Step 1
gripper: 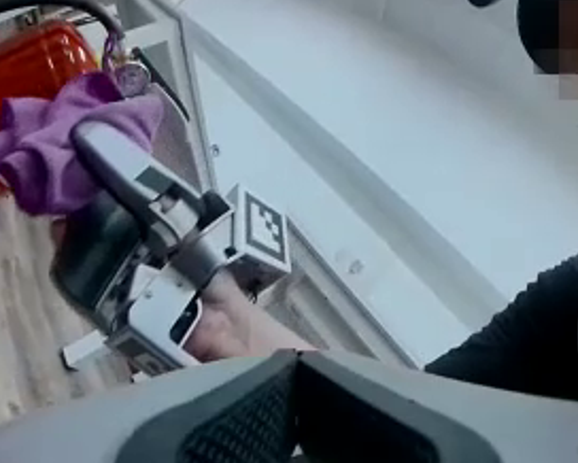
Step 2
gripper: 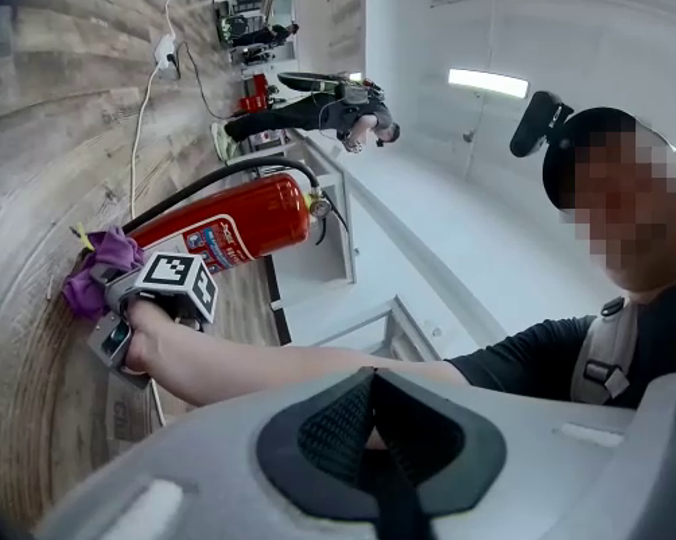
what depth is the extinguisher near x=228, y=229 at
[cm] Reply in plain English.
Maybe 28 centimeters.
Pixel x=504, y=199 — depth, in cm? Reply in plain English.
About 210 centimeters from the camera.
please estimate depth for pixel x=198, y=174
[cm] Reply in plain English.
91 centimeters from the camera.
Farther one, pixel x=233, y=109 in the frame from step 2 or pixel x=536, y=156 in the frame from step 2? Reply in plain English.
Pixel x=233, y=109 in the frame from step 2.
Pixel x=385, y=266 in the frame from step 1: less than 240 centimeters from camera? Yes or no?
Yes
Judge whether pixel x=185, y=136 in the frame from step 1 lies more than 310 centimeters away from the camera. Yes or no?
No
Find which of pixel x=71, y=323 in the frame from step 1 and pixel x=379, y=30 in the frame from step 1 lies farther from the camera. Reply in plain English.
My answer is pixel x=379, y=30 in the frame from step 1.
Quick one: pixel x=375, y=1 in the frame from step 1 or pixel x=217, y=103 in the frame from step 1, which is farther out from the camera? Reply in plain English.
Pixel x=375, y=1 in the frame from step 1 is further.
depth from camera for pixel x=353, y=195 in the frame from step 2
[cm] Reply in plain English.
Somewhere near 276 centimeters.
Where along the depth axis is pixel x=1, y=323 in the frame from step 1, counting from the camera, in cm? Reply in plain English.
It's about 53 centimeters away.
